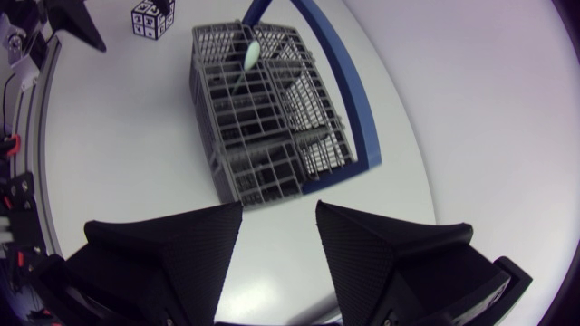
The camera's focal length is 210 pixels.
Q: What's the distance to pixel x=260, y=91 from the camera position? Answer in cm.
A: 21.0 centimetres
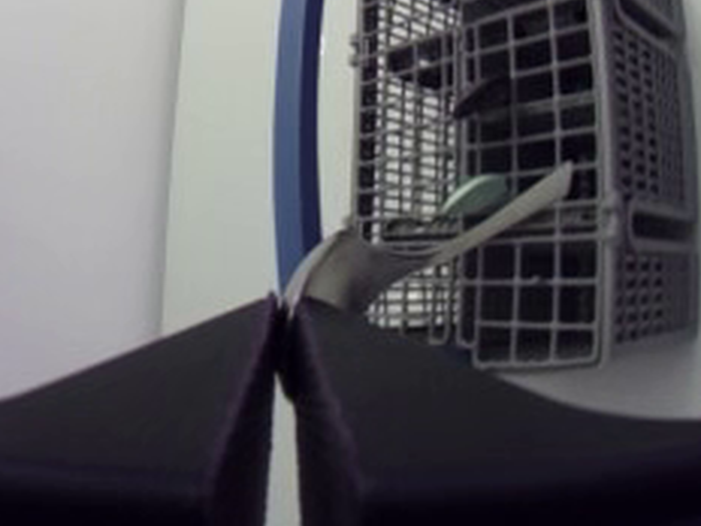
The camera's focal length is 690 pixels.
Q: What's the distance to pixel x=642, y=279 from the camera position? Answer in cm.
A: 27.8 centimetres
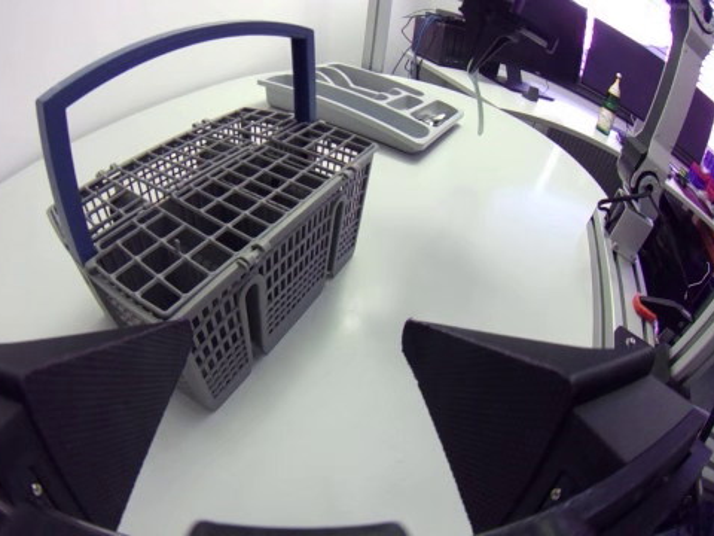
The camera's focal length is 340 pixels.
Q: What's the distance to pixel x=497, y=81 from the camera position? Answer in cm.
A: 122.9 centimetres
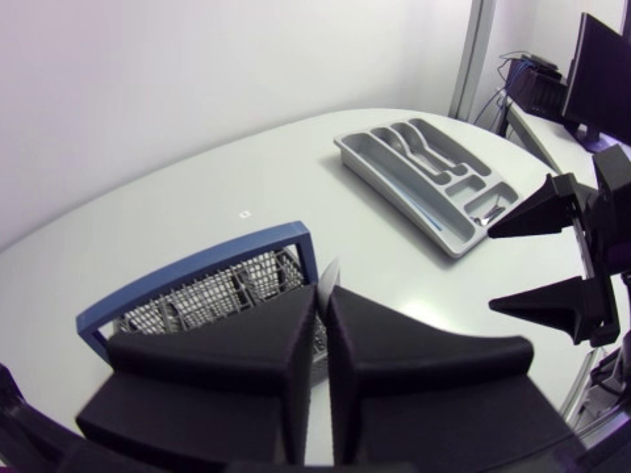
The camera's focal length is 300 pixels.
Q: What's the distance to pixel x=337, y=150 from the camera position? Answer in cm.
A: 68.9 centimetres
